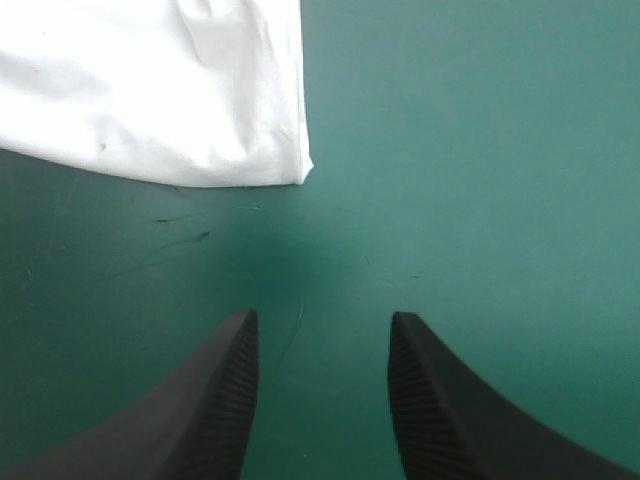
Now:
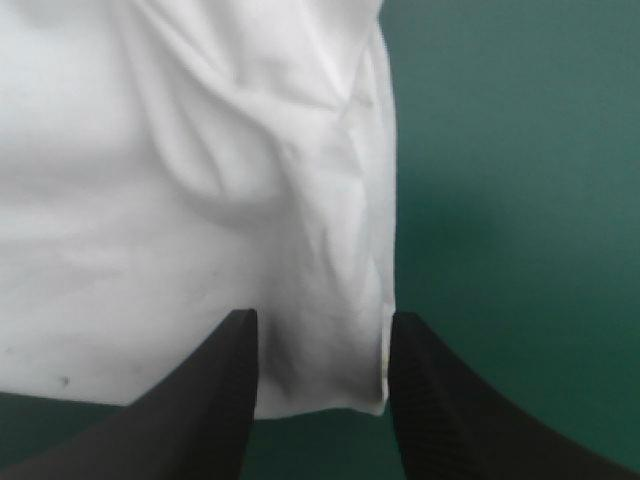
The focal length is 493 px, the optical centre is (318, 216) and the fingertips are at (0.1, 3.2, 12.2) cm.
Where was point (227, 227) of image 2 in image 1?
[211, 66]
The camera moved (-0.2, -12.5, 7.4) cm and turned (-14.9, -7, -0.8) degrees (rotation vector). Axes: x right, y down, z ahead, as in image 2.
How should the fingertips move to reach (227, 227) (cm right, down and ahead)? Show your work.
In image 1: (211, 66)
Lens distortion: small
Without the rotation = (211, 66) rotated by (14.9, 7, 0.8) degrees = (267, -86)
Parallax in y = -86 - 227 = -313 px
Pixels from centre = -86 - 216 = -302 px
Depth = (focal length * move down - pixels from centre * move ahead) / parallax = (493 * (-12.5) - (-302) * 7.4) / (-313) = (-6162.5 - (-2234.8)) / (-313) = -3927.7 / (-313) = 12.5 cm
Right of the camera = (x - centre x) * depth / focal length = (227 - 318) * 12.5 / 493 = -2.3 cm
Down from the camera = (y - centre y) * depth / focal length = (227 - 216) * 12.5 / 493 = 0.3 cm
Offset = (right, down, depth) - fingertips = (-2.3, 0.3, 12.5) - (0.1, 3.2, 12.2) = (-2.4, -2.9, 0.3) cm
Would closing now pinch that exact spot? no
